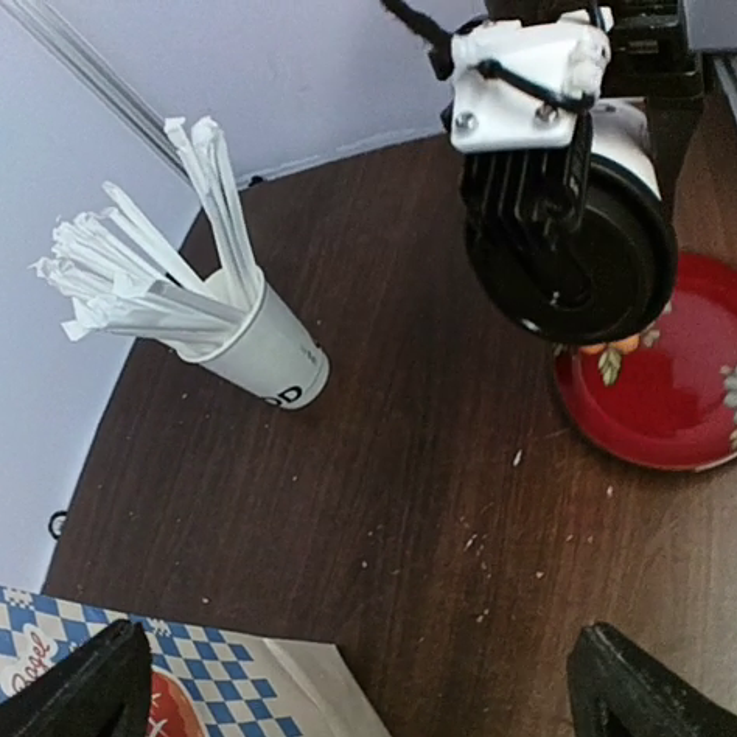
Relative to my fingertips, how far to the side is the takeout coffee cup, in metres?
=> right 0.083
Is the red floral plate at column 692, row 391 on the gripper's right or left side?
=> right
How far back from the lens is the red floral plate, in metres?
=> 0.272
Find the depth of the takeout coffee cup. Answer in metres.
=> 0.161
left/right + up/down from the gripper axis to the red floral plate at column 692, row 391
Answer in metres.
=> right 0.201 / down 0.027
